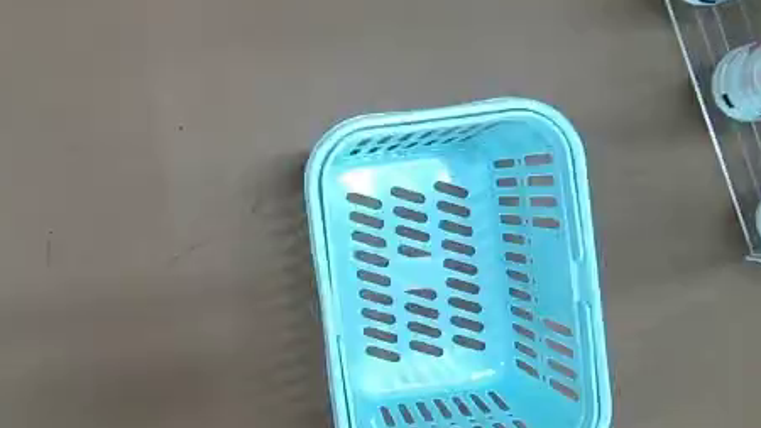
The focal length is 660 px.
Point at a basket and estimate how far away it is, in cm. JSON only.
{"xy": [454, 225], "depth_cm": 60.7}
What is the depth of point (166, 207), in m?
0.61
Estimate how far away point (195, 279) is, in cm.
60.9
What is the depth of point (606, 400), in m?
0.48
